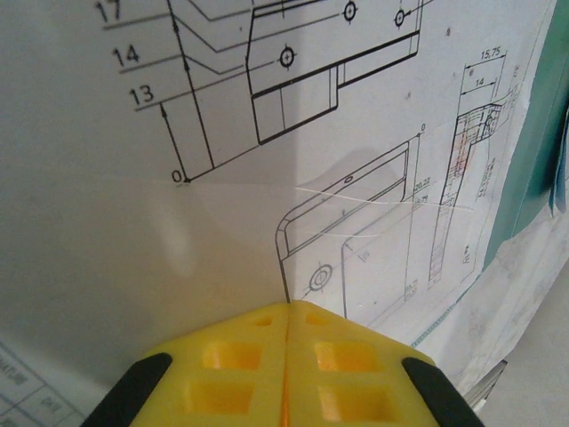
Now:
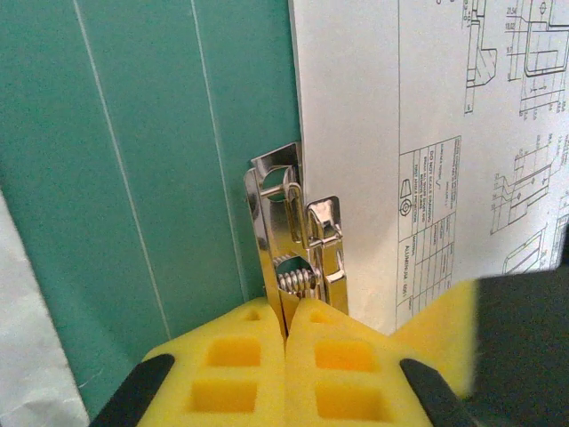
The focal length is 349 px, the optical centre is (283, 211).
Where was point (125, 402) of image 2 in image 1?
on the gripper
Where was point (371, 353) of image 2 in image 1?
on the gripper
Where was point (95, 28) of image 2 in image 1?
out of view
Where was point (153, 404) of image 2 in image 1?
on the gripper
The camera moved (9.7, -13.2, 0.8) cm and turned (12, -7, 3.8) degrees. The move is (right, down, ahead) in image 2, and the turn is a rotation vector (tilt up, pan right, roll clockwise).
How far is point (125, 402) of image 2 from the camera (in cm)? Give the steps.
Same point in image 1: it moves with the camera, so can't triangulate
Estimated depth ≈ 5.1 cm
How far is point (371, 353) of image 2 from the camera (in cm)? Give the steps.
Same point in image 1: it moves with the camera, so can't triangulate
Estimated depth ≈ 6.5 cm
